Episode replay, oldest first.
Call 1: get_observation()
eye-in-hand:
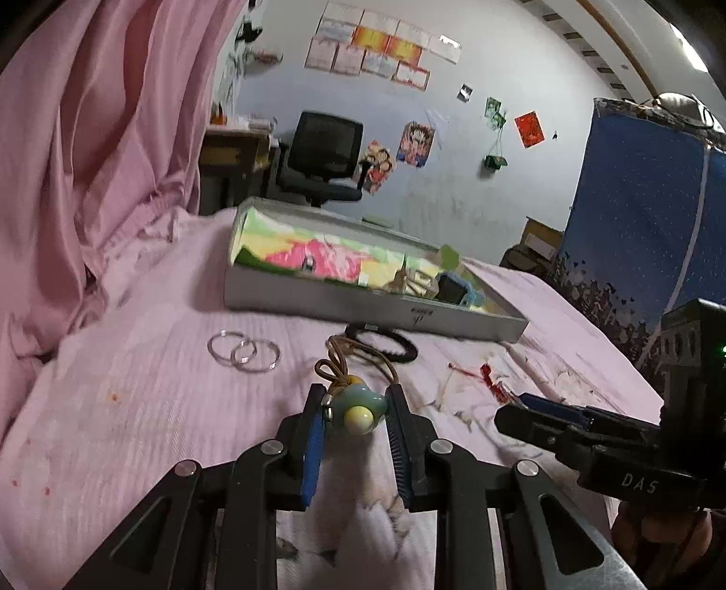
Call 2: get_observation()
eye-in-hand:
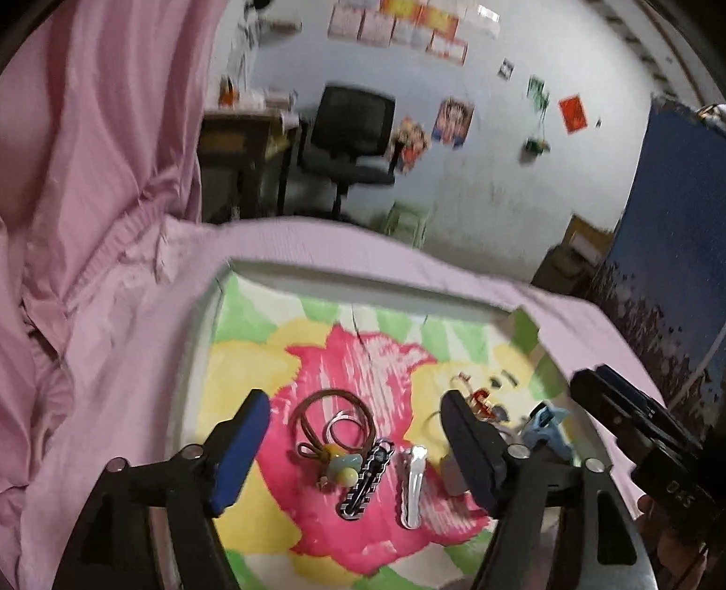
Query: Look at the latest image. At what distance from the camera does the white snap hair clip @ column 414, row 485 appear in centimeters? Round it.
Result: 15cm
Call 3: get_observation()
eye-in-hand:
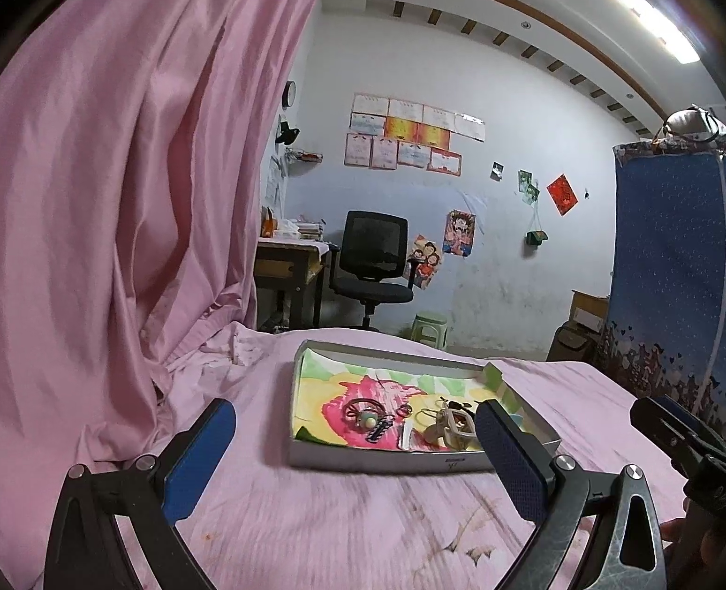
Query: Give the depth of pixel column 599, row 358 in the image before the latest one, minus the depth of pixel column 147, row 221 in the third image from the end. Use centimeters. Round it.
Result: -17cm
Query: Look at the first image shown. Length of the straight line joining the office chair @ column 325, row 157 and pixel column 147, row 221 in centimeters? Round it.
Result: 146cm
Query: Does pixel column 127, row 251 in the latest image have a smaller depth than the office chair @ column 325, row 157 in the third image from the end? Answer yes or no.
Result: Yes
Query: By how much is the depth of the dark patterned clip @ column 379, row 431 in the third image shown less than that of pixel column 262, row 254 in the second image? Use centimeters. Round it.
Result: 6cm
